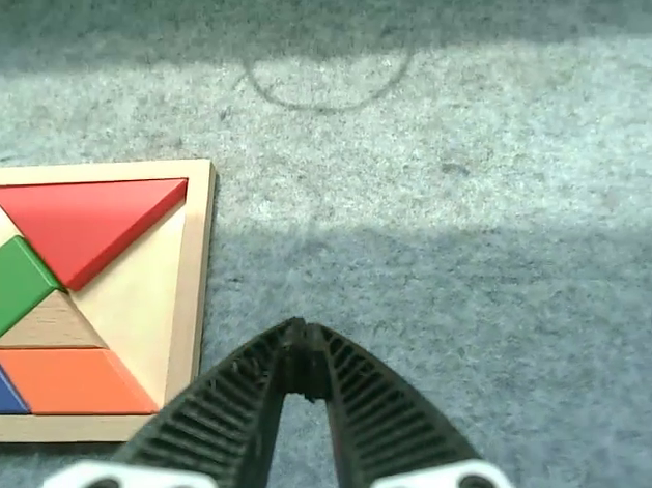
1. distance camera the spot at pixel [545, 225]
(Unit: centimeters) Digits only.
20.4
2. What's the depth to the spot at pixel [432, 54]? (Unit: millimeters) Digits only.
240
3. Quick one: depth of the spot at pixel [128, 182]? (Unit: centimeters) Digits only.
21.9
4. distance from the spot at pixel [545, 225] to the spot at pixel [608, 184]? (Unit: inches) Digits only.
1.4
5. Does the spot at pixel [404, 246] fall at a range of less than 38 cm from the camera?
Yes.
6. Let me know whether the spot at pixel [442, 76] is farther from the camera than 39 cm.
No.
